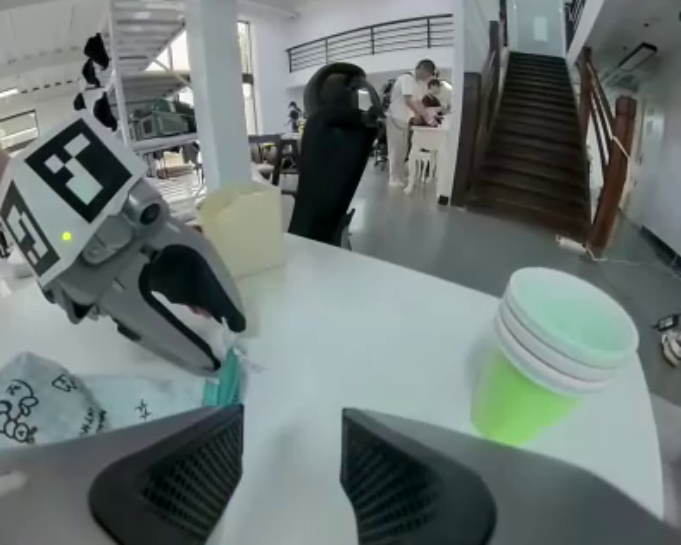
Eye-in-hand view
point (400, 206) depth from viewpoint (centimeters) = 254.8
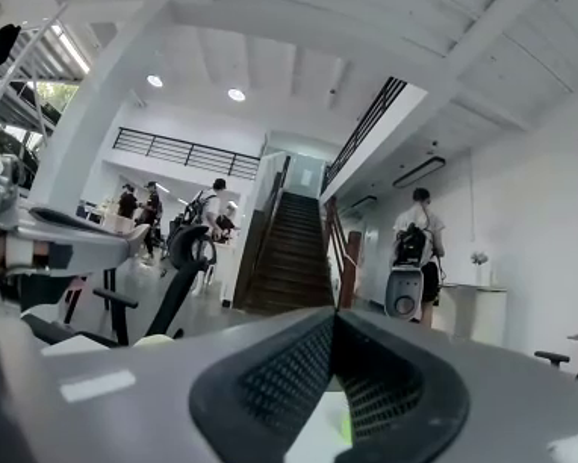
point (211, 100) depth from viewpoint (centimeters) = 688.9
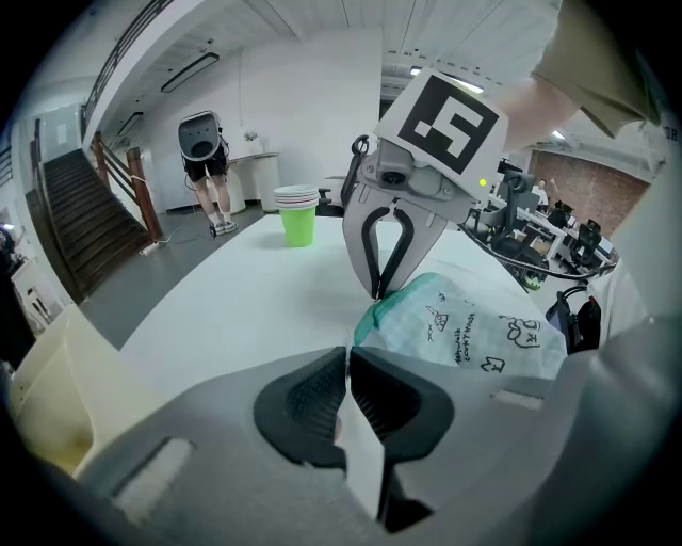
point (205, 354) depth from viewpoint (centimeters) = 11.9
